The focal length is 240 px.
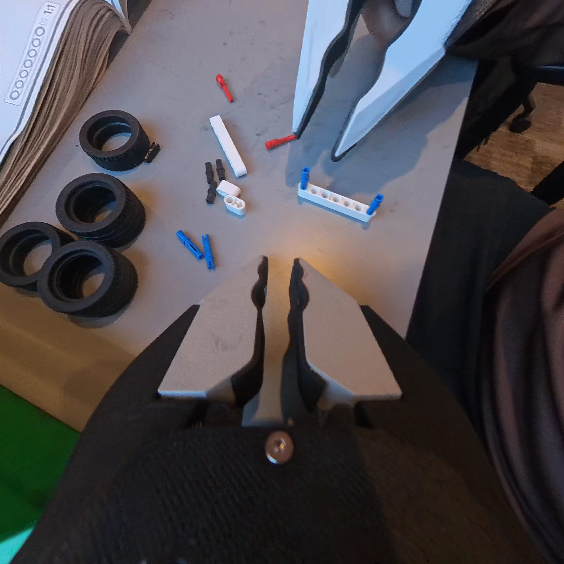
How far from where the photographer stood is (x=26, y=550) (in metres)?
0.04

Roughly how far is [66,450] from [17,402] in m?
0.05

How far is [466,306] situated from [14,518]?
320 mm

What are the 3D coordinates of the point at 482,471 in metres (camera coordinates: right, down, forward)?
(0.042, 0.040, 0.049)

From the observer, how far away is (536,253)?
21.7 cm

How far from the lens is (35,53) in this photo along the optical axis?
0.17 m

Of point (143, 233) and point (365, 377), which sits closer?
point (365, 377)

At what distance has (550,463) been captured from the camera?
0.510 ft

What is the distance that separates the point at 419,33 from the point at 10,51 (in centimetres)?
26.6

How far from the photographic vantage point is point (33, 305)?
0.15m

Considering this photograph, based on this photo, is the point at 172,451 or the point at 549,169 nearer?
the point at 172,451

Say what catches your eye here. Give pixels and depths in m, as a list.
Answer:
- open instruction booklet (45, 60): 0.163 m
- red pin (279, 142): 0.179 m
- plain white beam (228, 145): 0.173 m
- grey table (171, 76): 0.199 m

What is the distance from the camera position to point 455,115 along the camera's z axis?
189mm

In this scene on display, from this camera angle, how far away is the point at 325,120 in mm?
188

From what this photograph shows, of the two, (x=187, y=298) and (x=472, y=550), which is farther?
(x=187, y=298)

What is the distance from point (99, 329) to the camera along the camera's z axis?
146 millimetres

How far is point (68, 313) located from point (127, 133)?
143mm

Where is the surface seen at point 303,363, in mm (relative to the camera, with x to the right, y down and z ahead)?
(6, 25, 72)
